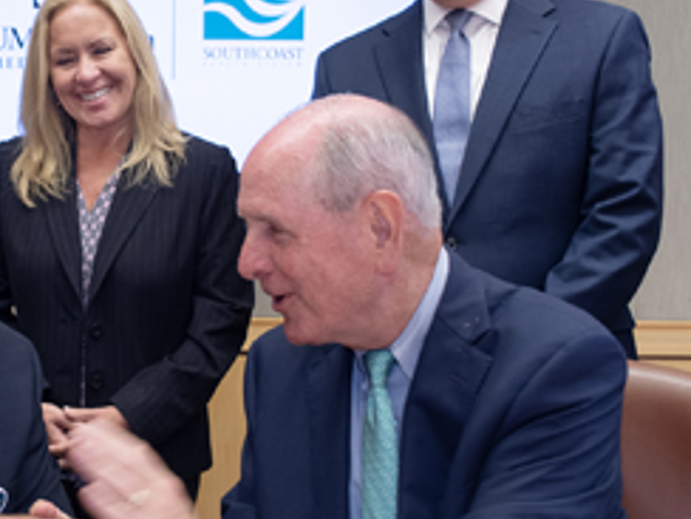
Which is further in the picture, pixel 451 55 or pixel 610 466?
pixel 451 55

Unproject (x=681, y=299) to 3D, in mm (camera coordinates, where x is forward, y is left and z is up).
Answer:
(4275, -1040, -124)

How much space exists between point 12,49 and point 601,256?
2056mm

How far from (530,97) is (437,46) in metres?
0.23

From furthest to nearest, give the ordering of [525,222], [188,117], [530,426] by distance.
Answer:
[188,117], [525,222], [530,426]

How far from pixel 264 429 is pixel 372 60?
1079 millimetres

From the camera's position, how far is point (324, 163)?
5.19 ft

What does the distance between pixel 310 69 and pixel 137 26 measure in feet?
4.24

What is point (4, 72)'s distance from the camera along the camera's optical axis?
148 inches

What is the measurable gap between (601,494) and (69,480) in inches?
49.1

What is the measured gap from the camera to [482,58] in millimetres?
2596

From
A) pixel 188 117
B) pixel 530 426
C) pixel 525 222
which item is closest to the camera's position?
pixel 530 426

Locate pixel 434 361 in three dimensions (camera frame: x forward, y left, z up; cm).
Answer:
(160, -10, -12)

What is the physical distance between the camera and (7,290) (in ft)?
8.68

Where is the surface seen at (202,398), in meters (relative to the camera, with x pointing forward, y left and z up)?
(2.58, 0.29, -0.28)

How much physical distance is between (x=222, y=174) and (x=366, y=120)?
1.12m

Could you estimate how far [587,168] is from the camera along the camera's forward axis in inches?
101

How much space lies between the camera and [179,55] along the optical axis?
3831 millimetres

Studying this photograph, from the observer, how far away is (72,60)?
8.61 ft

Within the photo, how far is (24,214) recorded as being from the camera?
8.50ft

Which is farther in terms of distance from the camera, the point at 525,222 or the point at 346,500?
the point at 525,222

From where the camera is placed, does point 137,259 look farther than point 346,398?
Yes

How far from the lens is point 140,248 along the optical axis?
8.42ft
